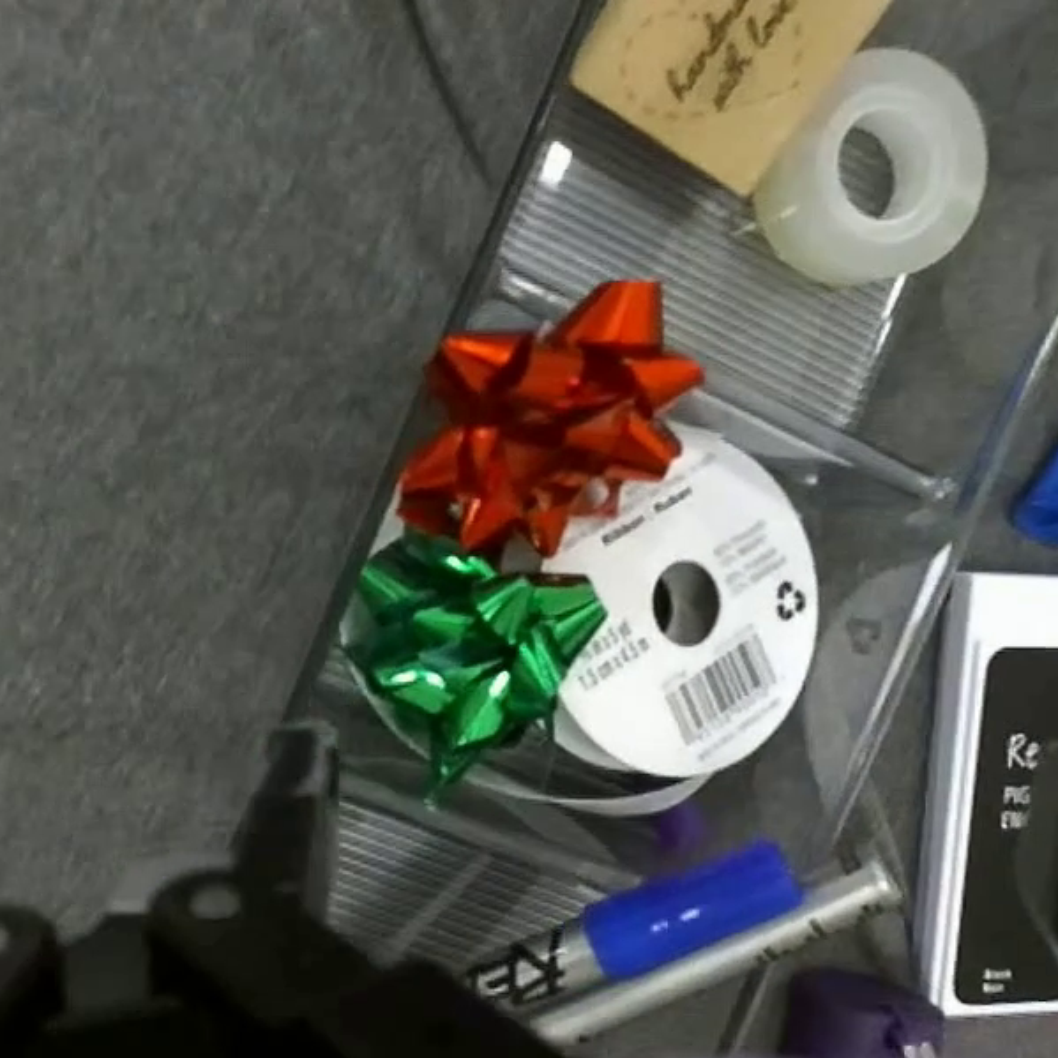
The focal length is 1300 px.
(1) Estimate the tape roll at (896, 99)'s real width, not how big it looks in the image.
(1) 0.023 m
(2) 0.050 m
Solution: (2)
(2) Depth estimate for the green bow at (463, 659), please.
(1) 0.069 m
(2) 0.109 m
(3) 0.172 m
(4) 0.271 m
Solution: (4)
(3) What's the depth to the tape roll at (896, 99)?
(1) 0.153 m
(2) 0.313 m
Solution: (2)
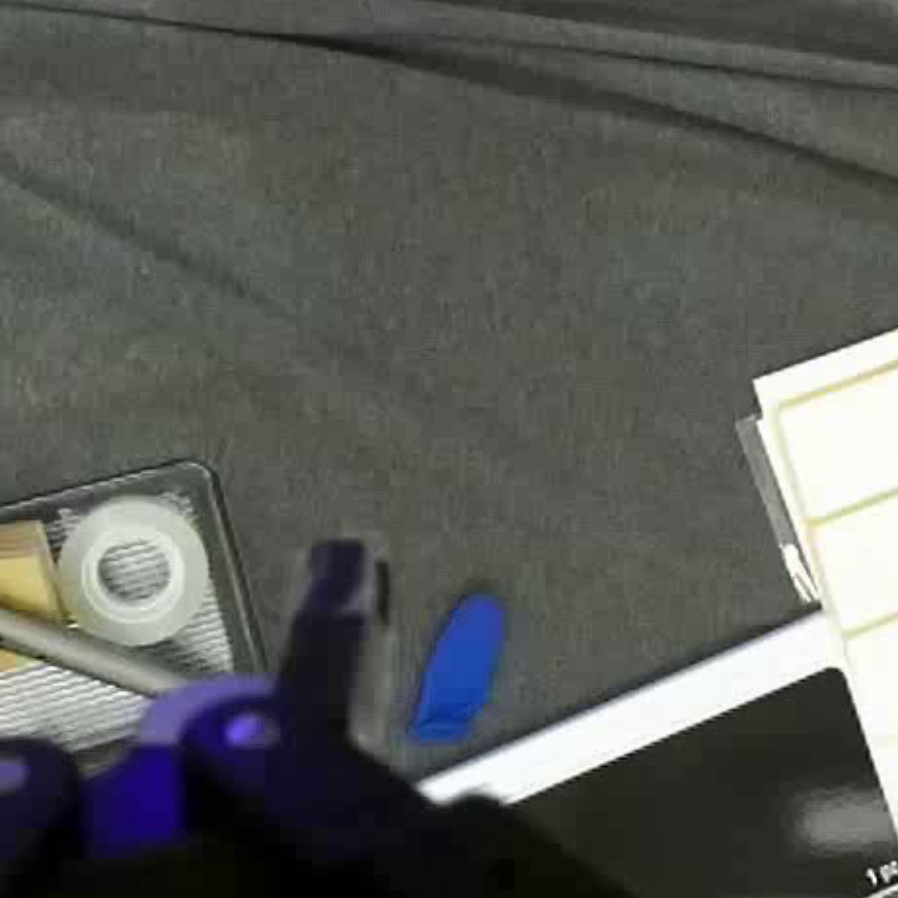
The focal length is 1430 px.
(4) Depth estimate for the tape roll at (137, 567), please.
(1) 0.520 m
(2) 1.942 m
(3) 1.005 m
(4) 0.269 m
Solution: (1)
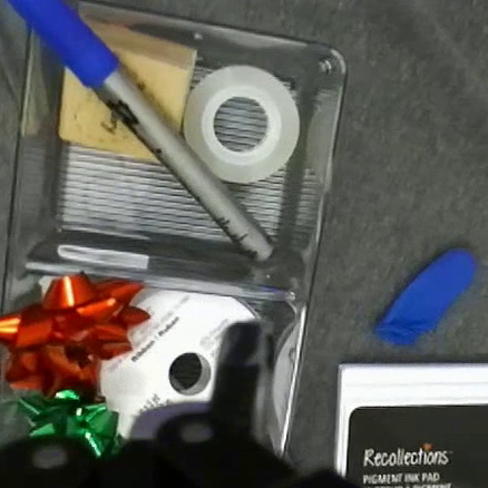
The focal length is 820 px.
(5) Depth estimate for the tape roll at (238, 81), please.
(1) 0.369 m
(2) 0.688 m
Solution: (1)
